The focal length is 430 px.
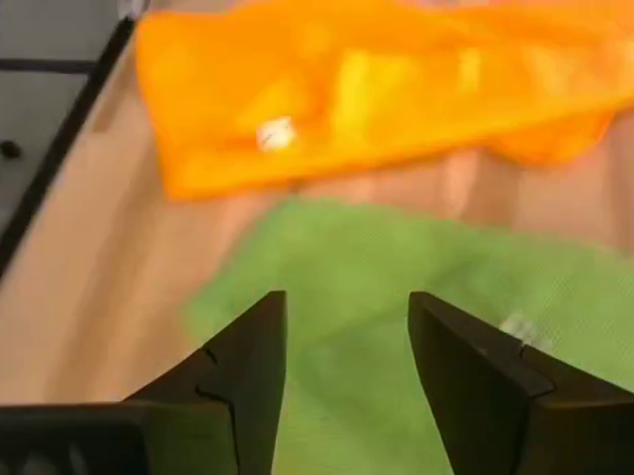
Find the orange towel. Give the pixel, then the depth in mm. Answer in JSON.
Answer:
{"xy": [427, 79], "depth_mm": 291}

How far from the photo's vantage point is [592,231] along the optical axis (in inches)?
9.59

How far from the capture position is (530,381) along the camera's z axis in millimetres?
64

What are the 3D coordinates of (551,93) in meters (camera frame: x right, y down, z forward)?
(0.148, -0.092, 0.271)

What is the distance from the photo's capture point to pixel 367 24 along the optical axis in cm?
31.7

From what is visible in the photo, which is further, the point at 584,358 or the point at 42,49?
the point at 42,49

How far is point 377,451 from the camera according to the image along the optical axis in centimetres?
21.1

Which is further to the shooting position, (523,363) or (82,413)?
(523,363)

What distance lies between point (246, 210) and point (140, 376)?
0.117 metres

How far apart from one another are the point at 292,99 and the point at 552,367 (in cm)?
27.2

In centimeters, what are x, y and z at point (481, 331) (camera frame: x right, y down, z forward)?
(3.2, 1.8, 8.3)

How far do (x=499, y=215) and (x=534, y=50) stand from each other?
4.86 inches

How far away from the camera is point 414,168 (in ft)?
0.912

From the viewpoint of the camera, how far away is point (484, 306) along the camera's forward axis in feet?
0.768

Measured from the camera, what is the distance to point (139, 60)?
33.6 centimetres

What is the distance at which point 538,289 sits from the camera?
0.768 feet

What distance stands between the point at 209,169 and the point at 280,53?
0.369ft

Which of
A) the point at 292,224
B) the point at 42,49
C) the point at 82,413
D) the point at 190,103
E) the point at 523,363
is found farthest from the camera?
the point at 42,49
